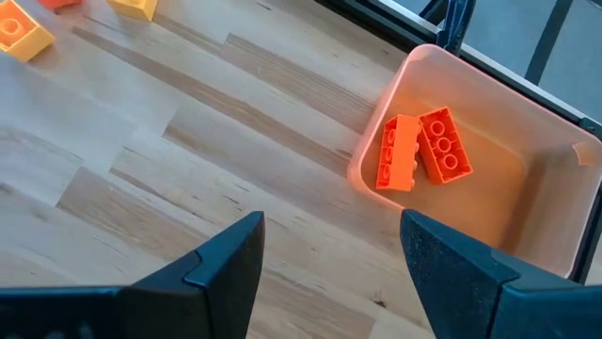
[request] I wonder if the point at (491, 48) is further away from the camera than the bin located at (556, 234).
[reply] Yes
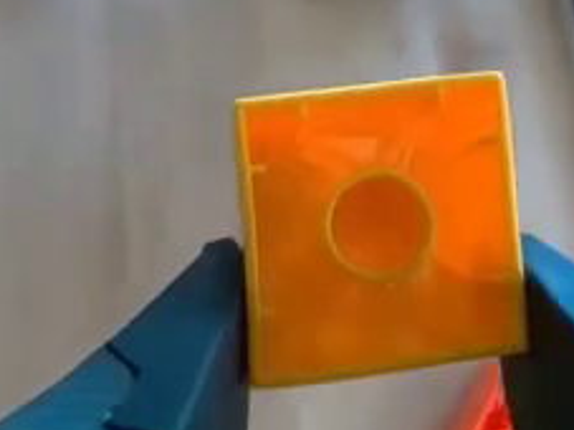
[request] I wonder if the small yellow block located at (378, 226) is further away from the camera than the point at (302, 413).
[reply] No
